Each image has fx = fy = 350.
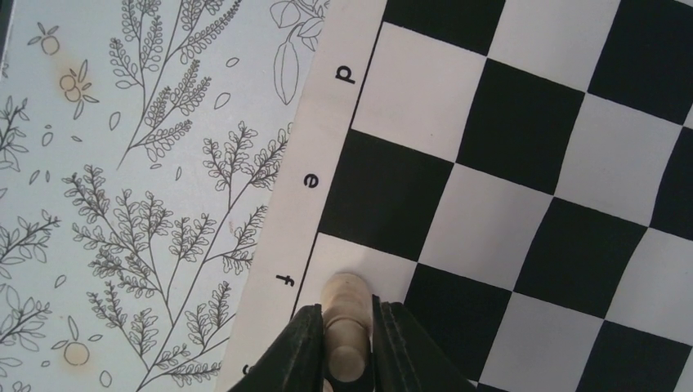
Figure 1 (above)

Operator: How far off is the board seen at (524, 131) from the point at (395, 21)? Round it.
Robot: Approximately 6 cm.
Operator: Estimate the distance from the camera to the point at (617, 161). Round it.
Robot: Approximately 12 cm.
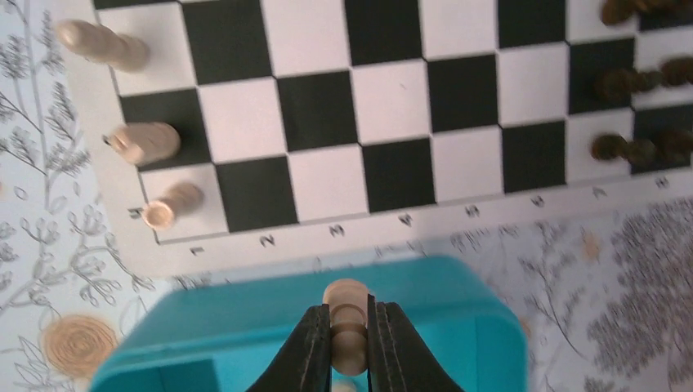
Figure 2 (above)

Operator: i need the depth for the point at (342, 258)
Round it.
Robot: Approximately 19 cm.
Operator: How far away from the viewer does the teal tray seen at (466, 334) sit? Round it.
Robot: Approximately 21 cm.
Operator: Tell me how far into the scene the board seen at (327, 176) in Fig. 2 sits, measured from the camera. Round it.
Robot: Approximately 18 cm.
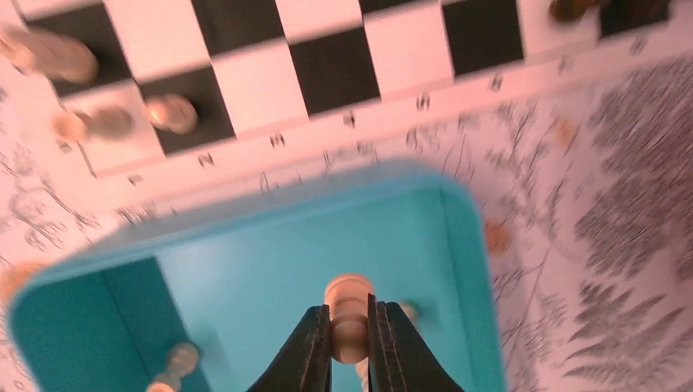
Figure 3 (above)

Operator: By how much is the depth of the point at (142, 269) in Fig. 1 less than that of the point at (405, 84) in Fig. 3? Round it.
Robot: 5 cm.
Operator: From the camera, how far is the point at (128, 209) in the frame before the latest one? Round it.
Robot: Approximately 18 cm.
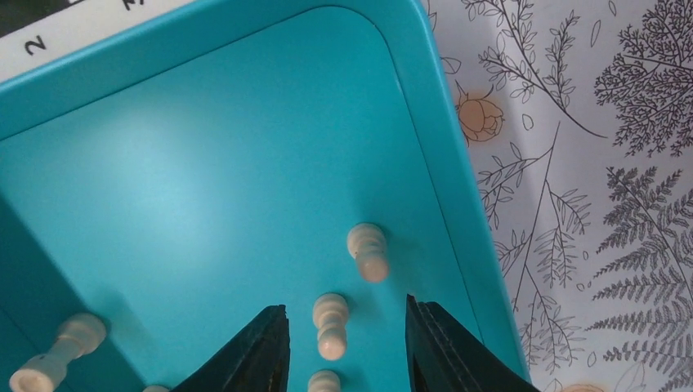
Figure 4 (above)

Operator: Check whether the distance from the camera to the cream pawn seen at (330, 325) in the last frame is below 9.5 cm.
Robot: No.
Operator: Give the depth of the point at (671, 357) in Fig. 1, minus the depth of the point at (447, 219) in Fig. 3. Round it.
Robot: -6 cm.
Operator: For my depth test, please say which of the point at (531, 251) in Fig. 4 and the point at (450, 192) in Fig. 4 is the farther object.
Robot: The point at (531, 251) in Fig. 4.
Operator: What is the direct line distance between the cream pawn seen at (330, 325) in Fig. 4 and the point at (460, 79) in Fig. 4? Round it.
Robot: Approximately 11 cm.
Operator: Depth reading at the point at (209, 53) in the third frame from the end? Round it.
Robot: Approximately 16 cm.
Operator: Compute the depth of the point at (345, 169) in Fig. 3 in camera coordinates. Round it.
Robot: Approximately 18 cm.
